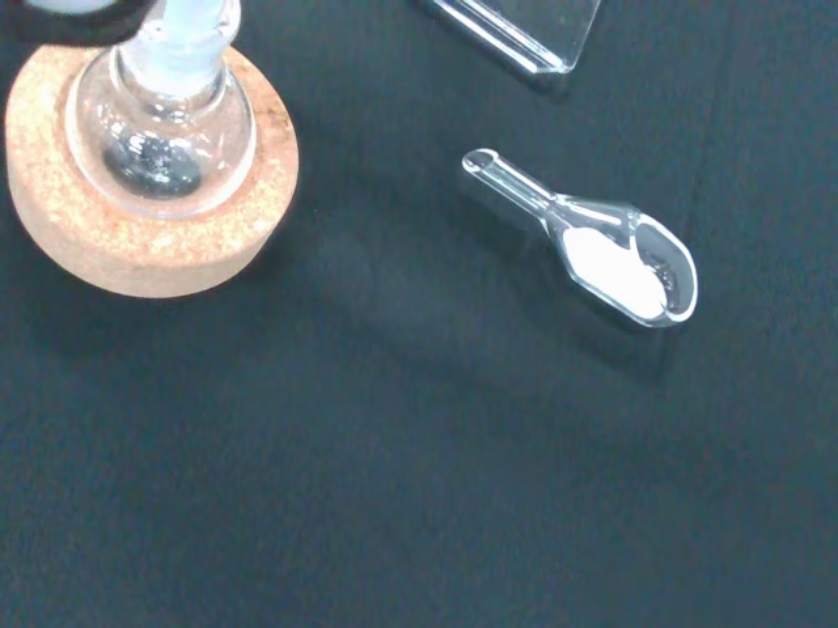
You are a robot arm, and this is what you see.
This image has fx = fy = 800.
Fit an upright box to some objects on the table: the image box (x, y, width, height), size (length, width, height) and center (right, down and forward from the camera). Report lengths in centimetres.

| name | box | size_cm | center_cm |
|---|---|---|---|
| glass weighing funnel | [462, 149, 236, 179] | [10.4, 3.0, 2.5] | [6.2, -3.0, 30.4] |

